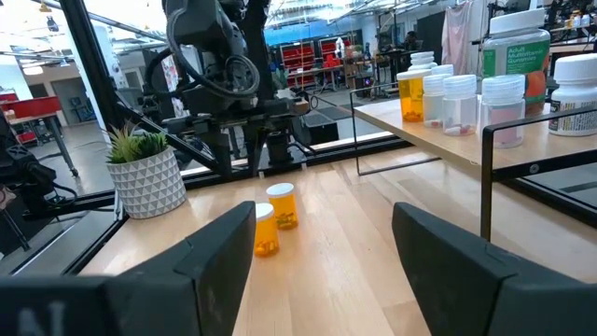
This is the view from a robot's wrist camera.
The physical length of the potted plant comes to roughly 190 millimeters.
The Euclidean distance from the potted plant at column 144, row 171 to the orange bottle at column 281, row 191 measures 307 millimeters.
